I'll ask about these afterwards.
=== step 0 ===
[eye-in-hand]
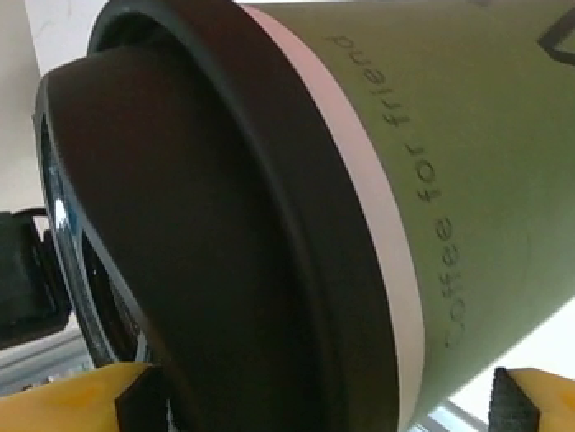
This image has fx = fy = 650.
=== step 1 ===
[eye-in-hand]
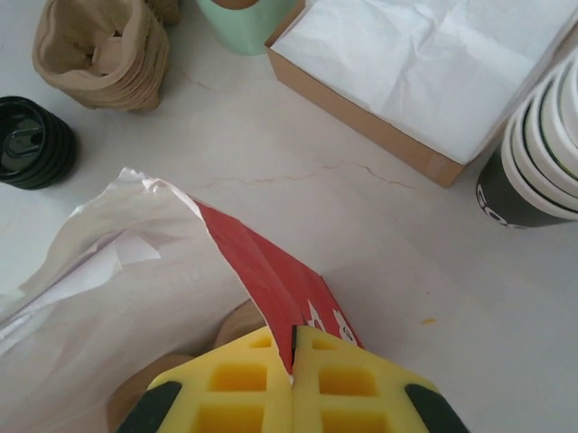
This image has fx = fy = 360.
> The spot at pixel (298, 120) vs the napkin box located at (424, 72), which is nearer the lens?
The napkin box located at (424, 72)
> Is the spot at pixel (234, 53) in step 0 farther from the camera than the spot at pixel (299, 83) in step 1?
No
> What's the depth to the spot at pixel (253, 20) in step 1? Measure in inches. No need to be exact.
About 13 inches
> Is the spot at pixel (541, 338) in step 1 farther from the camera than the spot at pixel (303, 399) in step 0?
Yes
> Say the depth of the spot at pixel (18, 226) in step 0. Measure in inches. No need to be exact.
About 17 inches
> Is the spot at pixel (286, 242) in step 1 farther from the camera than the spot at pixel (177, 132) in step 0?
Yes
